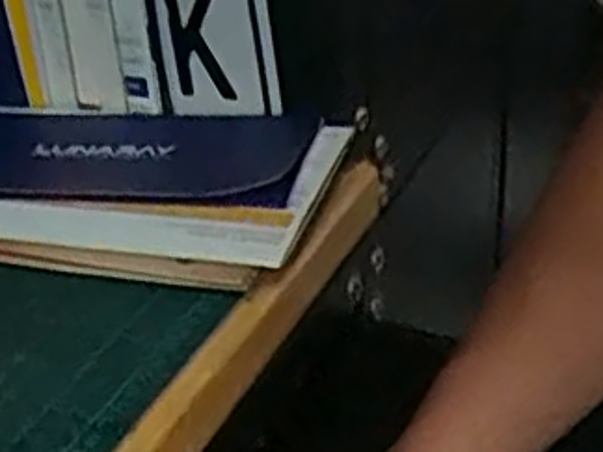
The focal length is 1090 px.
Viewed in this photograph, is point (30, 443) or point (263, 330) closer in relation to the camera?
point (30, 443)

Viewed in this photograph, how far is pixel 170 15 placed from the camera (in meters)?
0.561

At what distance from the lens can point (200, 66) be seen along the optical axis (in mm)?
572

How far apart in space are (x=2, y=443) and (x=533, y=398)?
20.8 cm

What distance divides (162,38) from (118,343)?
0.201 m

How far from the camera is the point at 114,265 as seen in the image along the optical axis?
1.544ft

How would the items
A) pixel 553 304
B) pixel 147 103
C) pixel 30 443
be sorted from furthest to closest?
pixel 147 103
pixel 553 304
pixel 30 443

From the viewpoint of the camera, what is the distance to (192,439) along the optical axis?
0.410 m

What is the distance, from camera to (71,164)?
538mm

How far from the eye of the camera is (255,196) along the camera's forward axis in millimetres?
492

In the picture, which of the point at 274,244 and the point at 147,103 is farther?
the point at 147,103

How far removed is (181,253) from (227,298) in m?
0.028

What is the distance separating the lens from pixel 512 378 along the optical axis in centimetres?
43.7

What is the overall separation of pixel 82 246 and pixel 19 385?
0.085 meters

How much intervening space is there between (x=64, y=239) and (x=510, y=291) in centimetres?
19.3

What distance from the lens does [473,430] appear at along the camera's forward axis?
43.6 centimetres

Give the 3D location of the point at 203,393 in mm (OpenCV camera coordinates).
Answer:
(-38, 65, 417)

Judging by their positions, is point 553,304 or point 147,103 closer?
point 553,304

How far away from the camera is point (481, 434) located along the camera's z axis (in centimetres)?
43.6

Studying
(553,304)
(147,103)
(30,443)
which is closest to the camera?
(30,443)

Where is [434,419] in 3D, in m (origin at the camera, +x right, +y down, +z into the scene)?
(0.053, 0.078, 0.443)

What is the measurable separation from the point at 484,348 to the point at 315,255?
10.0cm

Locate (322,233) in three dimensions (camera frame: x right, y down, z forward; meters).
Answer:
(0.010, 0.004, 0.516)
